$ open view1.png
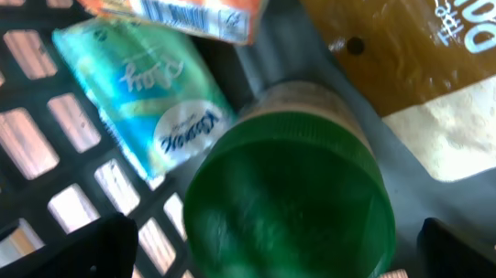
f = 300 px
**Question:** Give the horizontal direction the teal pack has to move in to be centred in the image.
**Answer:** right

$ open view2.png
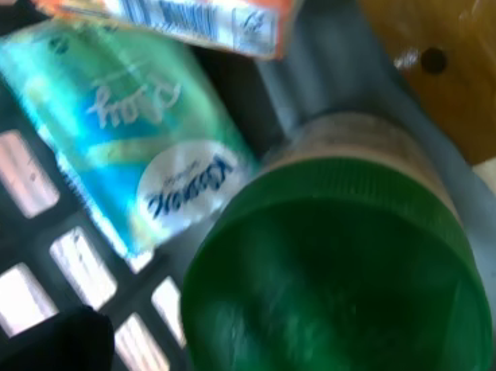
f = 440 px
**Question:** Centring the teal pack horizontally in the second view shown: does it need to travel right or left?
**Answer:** right

